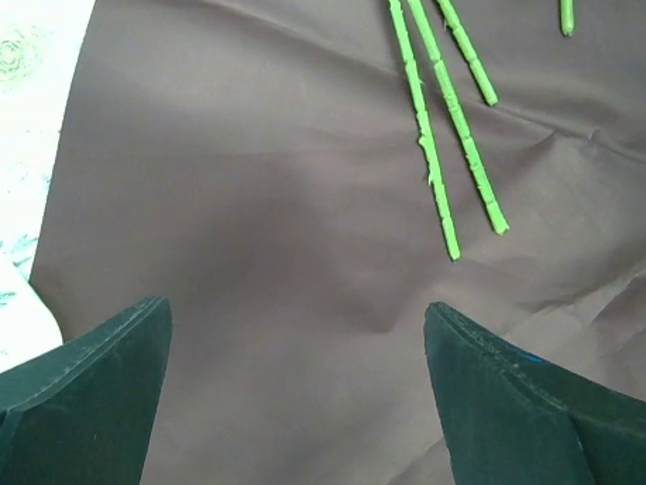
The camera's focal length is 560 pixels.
Estimate how far from the lens the surface at (466, 285) is.
A) 0.180 metres B) 0.435 metres C) 0.280 metres D) 0.116 metres
C
The surface at (319, 278) is how far from the surface at (232, 148)?
A) 0.152 metres B) 0.075 metres
B
How far apart, point to point, are the surface at (191, 341) and the surface at (54, 112)?
A) 0.127 metres B) 0.043 metres C) 0.216 metres D) 0.074 metres
A
How far off is the surface at (232, 148) from whoever took this picture?
A) 0.144 metres B) 0.258 metres C) 0.820 metres D) 0.460 metres
B
Work out how far the surface at (191, 341) is from the camera's viewpoint.
A) 0.182 metres B) 0.274 metres C) 0.081 metres D) 0.121 metres
B
between the surface at (319, 278) and the surface at (33, 470) which is further from camera
A) the surface at (33, 470) B) the surface at (319, 278)
B
